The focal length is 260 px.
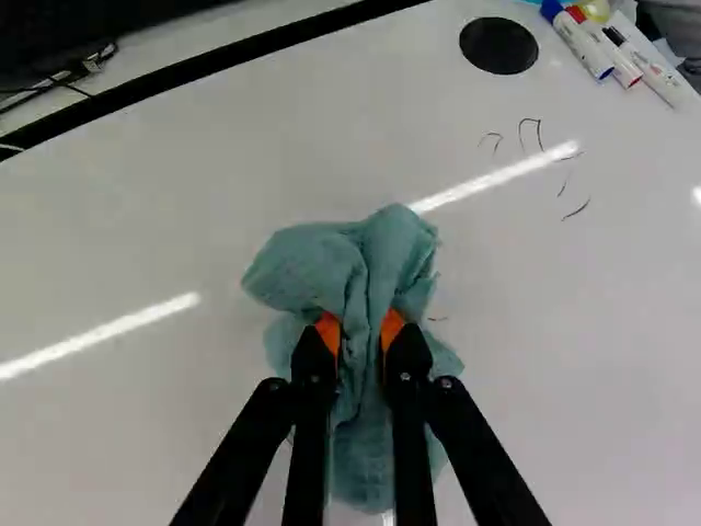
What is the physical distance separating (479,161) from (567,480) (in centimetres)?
27.8

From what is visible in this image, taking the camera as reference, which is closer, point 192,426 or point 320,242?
point 320,242

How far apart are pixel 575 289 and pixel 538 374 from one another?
0.270 feet

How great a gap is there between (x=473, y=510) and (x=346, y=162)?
262 millimetres

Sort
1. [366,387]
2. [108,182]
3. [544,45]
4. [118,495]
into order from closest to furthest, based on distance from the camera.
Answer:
[366,387]
[118,495]
[108,182]
[544,45]

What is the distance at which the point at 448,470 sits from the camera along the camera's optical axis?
0.195m

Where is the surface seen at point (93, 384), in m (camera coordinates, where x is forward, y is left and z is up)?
(0.207, 0.217, -0.090)

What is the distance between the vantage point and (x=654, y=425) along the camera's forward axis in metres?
0.199

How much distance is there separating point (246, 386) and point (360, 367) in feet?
0.437

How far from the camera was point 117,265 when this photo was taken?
23.1 cm

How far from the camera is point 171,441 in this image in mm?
198

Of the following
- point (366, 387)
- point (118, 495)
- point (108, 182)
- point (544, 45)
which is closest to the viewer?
point (366, 387)

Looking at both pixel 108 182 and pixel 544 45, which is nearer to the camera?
pixel 108 182

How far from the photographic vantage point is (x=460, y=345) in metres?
0.216

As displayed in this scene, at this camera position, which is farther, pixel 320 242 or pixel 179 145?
pixel 179 145

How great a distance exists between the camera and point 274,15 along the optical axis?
0.302 meters

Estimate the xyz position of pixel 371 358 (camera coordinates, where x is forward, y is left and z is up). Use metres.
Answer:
(0.122, -0.005, -0.040)

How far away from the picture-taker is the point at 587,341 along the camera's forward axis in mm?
216

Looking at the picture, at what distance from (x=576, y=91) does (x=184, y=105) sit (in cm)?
42.5

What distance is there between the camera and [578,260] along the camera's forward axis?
23.3cm

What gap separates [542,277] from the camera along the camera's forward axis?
23.0cm

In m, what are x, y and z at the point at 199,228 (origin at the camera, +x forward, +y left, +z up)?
(0.240, 0.148, 0.042)

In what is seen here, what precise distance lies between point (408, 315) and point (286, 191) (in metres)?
0.176
